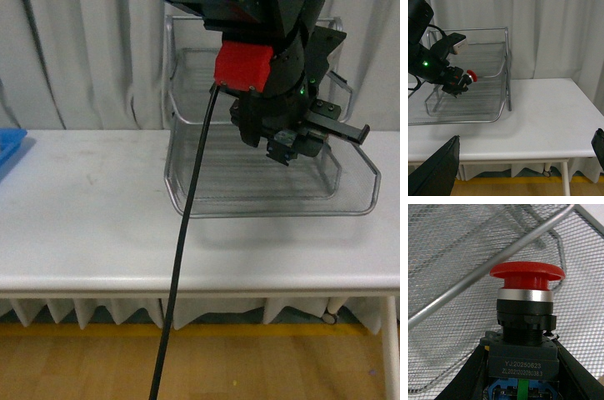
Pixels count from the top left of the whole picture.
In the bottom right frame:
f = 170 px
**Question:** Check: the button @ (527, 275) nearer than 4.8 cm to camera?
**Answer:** no

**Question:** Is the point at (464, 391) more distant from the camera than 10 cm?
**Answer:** no

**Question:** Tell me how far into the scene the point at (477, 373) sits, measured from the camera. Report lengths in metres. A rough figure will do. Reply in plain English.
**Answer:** From where the picture was taken, the point at (477, 373) is about 0.07 m away.

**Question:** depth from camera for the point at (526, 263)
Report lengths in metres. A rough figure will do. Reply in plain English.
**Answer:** In camera coordinates, the point at (526, 263) has a depth of 0.08 m.

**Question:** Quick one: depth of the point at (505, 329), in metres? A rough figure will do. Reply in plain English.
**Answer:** Along the camera's viewing axis, the point at (505, 329) is 0.09 m out.

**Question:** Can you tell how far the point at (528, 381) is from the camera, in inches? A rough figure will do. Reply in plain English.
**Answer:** The distance from the camera to the point at (528, 381) is 3 in.

